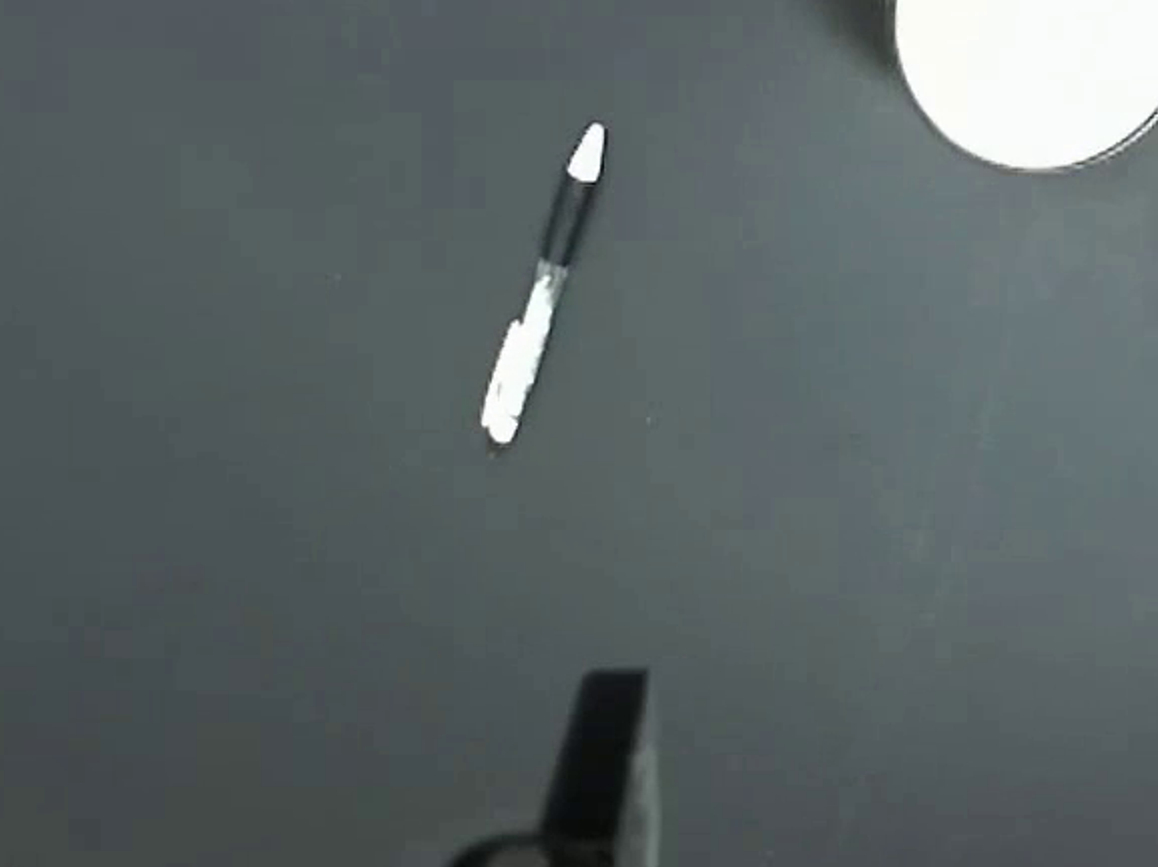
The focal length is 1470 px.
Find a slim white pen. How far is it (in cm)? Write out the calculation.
Position in the image: (528, 332)
Endpoints: (491, 443), (598, 123)
Apparent size = sqrt((598 - 491)^2 + (443 - 123)^2) = 337 px
Real size: about 13.4 cm
Depth = focal length * real size / apparent size = 1470 * 13.4 / 337 = 58.5 cm
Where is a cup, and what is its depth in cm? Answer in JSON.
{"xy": [1056, 17], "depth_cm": 44.1}
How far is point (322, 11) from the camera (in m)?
0.53
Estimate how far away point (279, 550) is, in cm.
61.5
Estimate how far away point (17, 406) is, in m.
0.59
